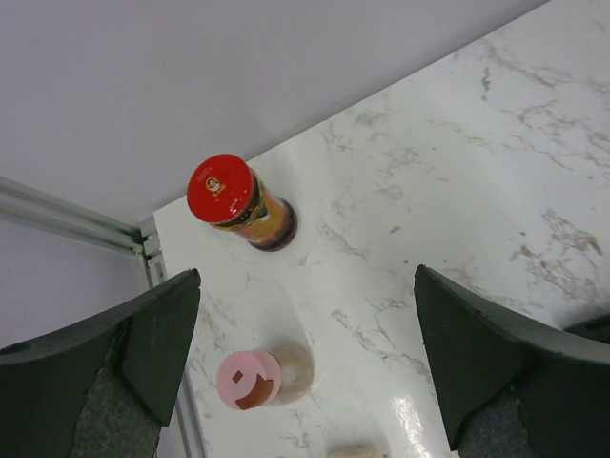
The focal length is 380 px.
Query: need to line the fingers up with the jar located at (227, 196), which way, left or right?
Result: left
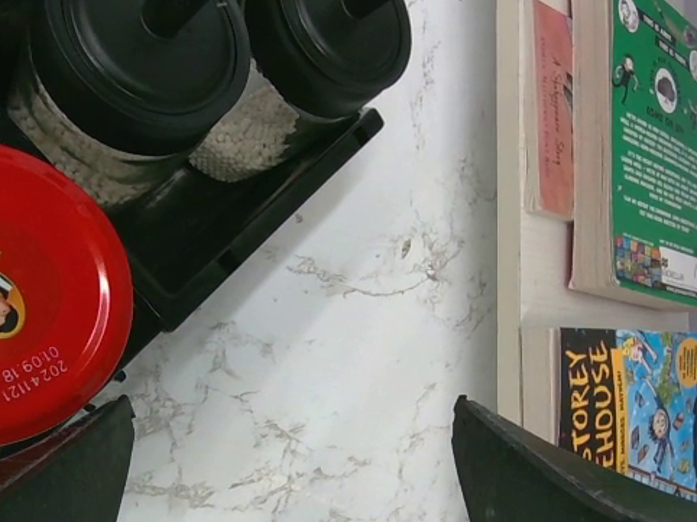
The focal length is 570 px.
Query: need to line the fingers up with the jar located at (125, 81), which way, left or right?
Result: left
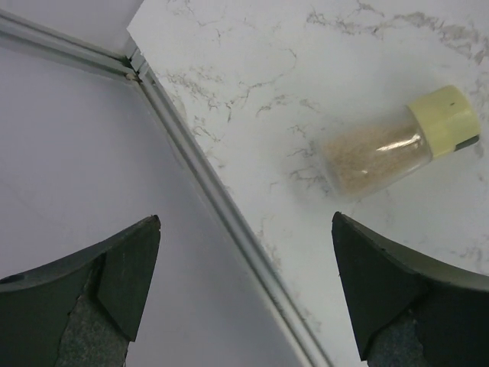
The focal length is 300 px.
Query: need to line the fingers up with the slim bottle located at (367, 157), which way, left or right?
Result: right
